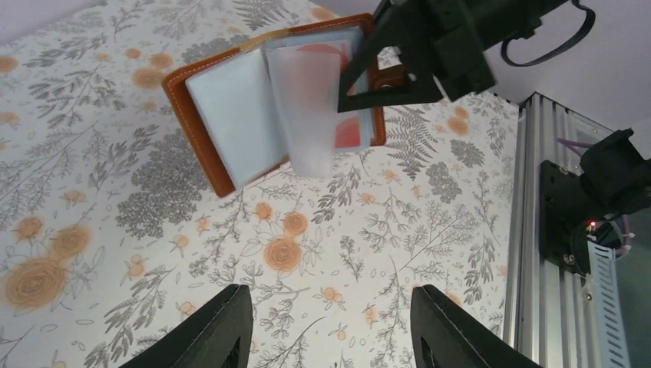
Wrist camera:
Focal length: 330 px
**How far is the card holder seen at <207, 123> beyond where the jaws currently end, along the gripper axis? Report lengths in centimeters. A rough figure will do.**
15 cm.

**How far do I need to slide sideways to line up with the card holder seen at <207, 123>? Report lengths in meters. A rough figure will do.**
0.08 m left.

